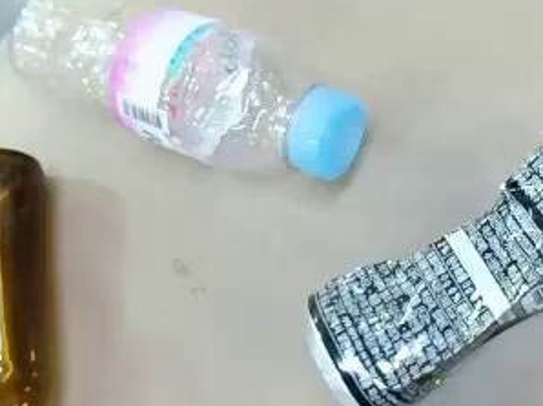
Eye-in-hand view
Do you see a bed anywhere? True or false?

false

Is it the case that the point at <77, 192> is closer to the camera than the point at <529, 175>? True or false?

false

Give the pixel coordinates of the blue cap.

<327, 133>

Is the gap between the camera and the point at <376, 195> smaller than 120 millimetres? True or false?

false

